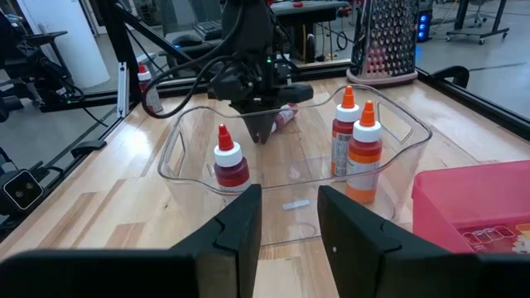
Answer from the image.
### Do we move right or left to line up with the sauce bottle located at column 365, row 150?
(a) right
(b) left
a

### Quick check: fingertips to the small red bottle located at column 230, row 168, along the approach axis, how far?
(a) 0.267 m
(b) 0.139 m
b

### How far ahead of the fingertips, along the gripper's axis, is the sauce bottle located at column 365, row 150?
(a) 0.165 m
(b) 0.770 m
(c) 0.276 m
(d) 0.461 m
a

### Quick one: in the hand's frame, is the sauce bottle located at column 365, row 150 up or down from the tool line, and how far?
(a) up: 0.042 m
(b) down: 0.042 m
b

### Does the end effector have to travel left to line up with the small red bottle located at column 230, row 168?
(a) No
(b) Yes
b

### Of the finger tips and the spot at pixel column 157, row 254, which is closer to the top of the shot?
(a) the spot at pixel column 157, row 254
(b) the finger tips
b

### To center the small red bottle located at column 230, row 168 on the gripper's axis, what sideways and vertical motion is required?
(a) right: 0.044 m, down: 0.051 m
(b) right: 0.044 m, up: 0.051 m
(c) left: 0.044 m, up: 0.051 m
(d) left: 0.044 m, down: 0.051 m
d

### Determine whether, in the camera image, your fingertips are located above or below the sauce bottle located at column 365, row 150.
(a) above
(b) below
b

